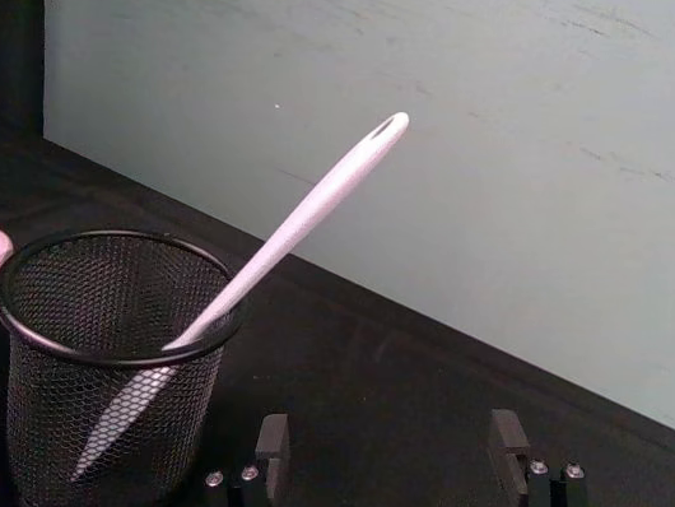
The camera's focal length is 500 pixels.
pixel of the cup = column 102, row 421
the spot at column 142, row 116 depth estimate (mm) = 820
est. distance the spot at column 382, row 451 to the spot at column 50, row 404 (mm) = 182
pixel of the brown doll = Not in frame.
